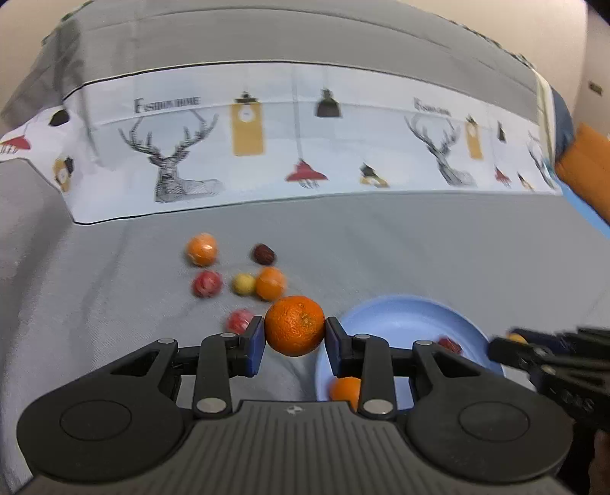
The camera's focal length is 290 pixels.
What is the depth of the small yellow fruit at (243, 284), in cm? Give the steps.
Physical span ≈ 2.7 cm
Endpoints: (231, 284), (255, 284)
Apparent span = 255 - 231 = 24 px
Distance = focal length × physical span / apparent span = 290 × 2.7 / 24 = 32.6 cm
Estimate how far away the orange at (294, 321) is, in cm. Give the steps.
Physical span ≈ 3.3 cm
Endpoints: (294, 295), (294, 356)
Apparent span = 356 - 295 = 61 px
Distance = focal length × physical span / apparent span = 290 × 3.3 / 61 = 15.7 cm
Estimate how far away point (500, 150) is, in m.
0.683
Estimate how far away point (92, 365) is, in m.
0.217
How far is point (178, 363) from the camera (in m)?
0.088
